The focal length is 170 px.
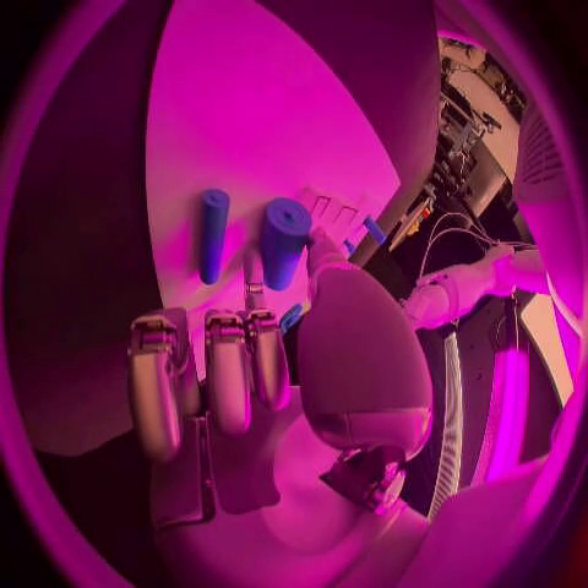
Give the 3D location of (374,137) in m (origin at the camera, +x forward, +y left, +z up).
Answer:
(0.124, -0.084, 0.125)

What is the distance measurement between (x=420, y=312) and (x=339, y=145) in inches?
14.48

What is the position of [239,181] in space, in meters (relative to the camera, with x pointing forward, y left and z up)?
(0.085, 0.029, 0.052)

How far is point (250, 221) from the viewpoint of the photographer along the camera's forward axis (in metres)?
0.112

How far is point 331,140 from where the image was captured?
0.331ft

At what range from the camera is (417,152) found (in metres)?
0.215

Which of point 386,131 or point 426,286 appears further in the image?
point 426,286

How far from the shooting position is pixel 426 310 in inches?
12.26

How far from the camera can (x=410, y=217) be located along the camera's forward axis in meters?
1.354

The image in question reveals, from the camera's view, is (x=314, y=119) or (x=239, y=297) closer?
(x=314, y=119)

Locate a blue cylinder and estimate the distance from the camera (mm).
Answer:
(284, 239), 106 mm

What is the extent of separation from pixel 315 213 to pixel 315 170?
0.095ft

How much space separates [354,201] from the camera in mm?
191

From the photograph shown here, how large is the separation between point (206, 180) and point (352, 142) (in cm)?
12.1

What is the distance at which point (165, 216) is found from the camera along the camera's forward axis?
0.221ft

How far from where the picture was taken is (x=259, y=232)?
0.125 m

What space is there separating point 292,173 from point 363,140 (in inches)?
3.21

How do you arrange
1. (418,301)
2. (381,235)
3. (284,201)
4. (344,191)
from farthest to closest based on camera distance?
(418,301)
(381,235)
(344,191)
(284,201)
